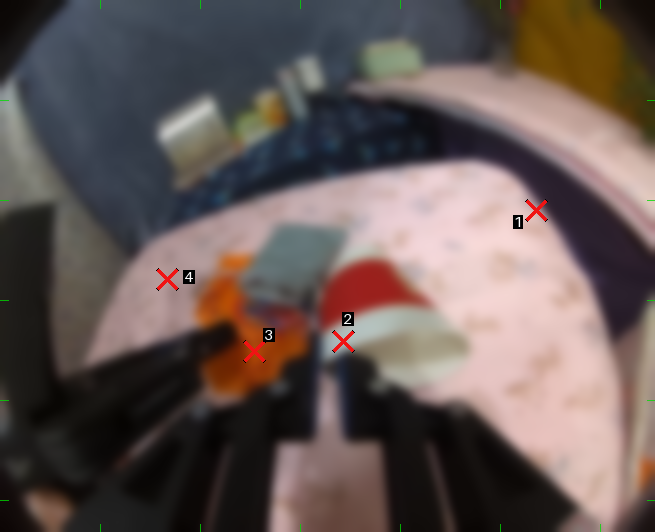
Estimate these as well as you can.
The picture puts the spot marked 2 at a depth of 4.2 inches.
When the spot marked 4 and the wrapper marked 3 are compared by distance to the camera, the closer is the wrapper marked 3.
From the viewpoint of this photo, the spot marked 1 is 7.6 inches away.
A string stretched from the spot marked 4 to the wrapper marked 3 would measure 9.0 inches.
